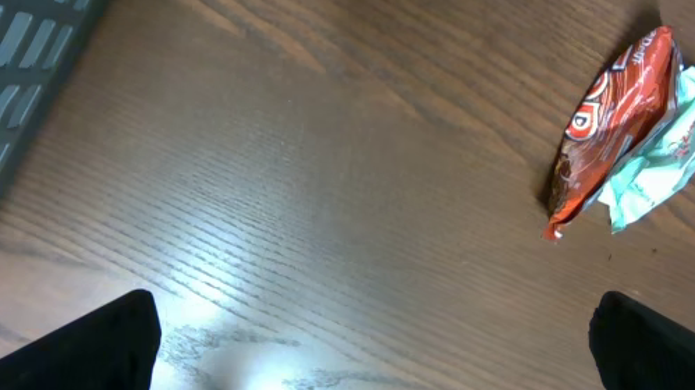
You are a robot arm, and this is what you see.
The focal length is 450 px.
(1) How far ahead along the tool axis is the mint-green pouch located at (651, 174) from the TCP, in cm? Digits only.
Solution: 19.5
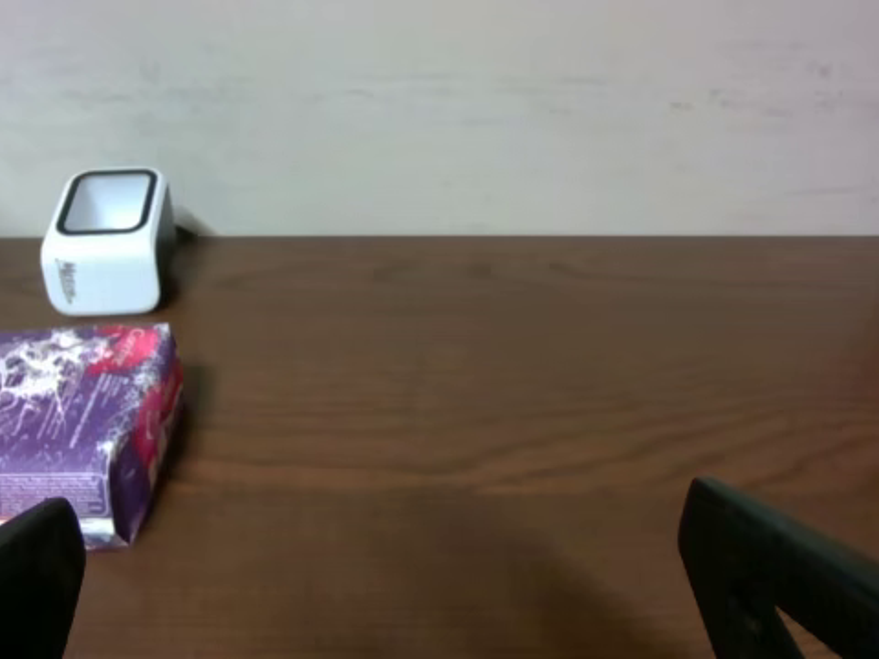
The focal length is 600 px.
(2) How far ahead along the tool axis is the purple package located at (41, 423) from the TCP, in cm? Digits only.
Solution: 16.3
